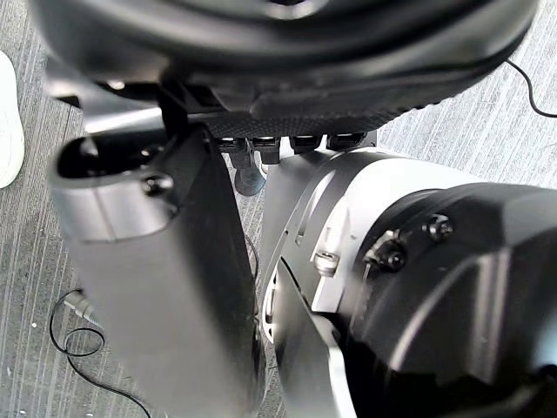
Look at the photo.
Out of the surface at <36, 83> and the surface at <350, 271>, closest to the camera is the surface at <350, 271>.
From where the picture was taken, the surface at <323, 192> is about 13.5 cm away.
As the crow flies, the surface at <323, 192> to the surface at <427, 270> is 6.4 cm.
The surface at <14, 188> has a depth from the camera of 55.2 cm.
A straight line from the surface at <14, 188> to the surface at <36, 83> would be 23.0 cm long.
